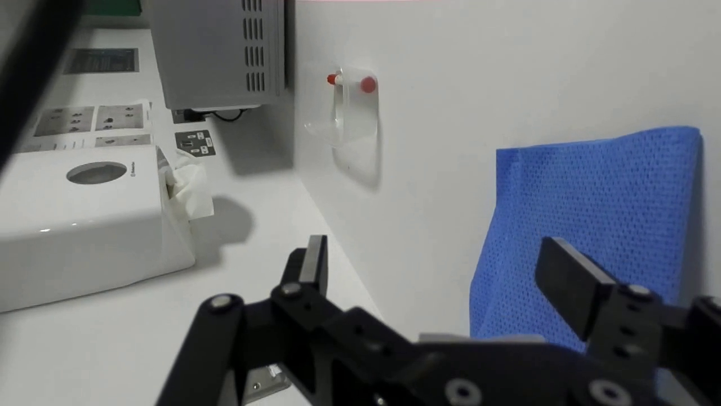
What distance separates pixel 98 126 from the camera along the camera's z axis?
1079mm

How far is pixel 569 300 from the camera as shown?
142 mm

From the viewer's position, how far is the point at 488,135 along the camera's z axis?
13.93 inches

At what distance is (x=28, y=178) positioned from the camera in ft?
2.130

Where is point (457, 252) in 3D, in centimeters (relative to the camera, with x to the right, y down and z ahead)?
(9.9, 5.0, 42.4)

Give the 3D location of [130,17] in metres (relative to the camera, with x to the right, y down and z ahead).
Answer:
(-1.039, -0.841, 1.863)

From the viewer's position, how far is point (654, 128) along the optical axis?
227mm

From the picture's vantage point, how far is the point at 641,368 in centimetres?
8.5

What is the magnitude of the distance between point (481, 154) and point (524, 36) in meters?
0.101

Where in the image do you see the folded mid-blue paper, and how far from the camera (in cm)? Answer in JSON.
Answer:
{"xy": [597, 192], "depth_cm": 25.4}

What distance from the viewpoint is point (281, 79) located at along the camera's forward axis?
0.801 metres

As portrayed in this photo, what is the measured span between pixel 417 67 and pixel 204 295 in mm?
475

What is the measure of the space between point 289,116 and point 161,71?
252 mm

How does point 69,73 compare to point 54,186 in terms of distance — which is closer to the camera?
point 54,186

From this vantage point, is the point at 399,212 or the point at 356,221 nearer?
the point at 399,212

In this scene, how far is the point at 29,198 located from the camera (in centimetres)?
61.1

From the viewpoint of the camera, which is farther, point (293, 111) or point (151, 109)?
point (151, 109)

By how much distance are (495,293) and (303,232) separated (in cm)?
51.4
